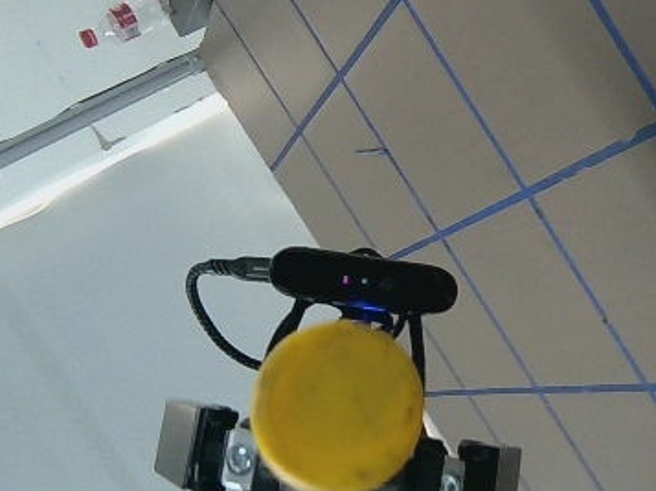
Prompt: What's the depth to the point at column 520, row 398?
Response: 114.1 centimeters

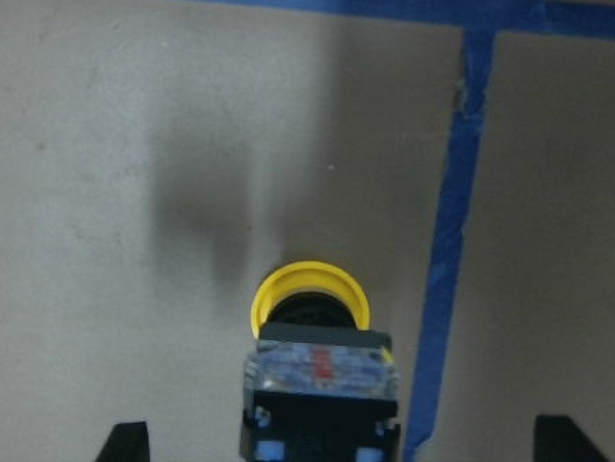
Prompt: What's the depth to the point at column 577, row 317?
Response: 22.4 centimeters

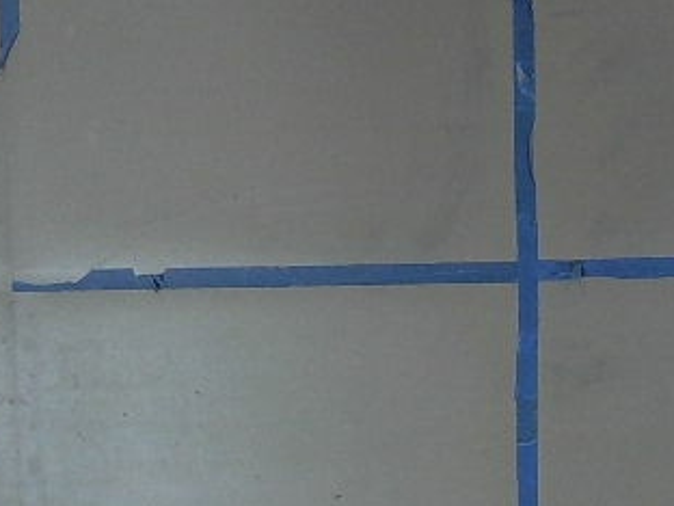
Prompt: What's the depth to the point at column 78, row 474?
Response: 49.9 centimeters

